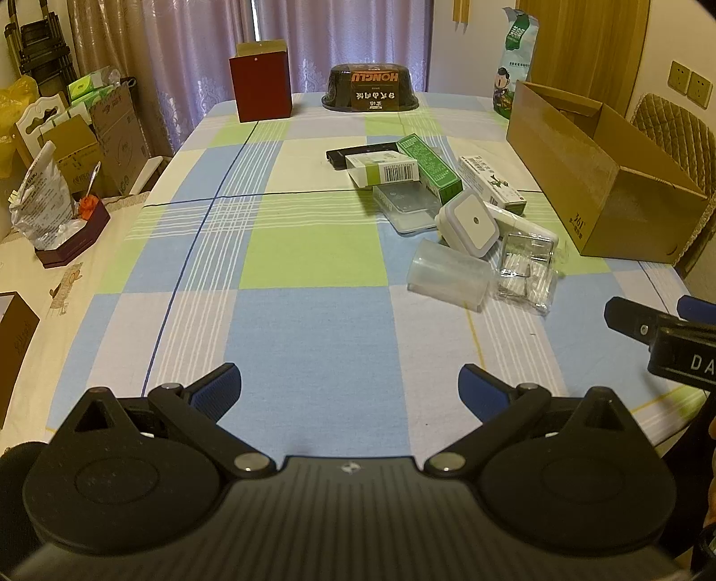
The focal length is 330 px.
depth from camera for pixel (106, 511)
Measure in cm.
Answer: 3.6 centimeters
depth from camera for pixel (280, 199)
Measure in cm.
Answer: 42.0 centimeters
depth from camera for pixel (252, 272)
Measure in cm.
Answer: 33.4 centimeters
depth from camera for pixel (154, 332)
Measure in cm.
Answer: 28.1 centimeters
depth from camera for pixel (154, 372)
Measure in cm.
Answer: 25.3 centimeters
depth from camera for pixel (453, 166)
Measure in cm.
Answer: 47.7 centimeters
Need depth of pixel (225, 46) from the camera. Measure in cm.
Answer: 121.9 centimeters
